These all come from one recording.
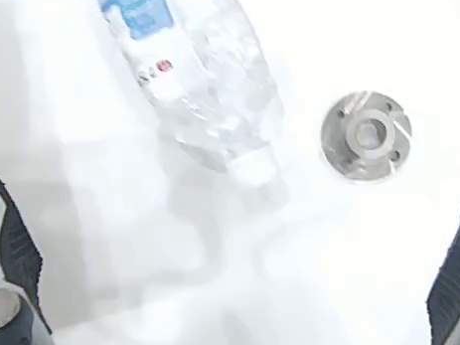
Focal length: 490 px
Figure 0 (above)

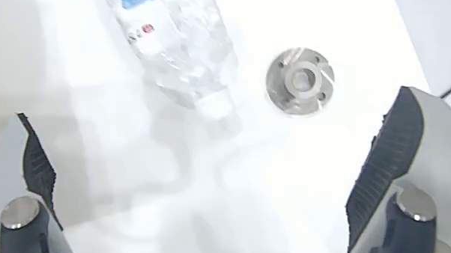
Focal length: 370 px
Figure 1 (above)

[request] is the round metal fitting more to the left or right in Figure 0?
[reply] right
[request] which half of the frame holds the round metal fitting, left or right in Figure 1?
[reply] right
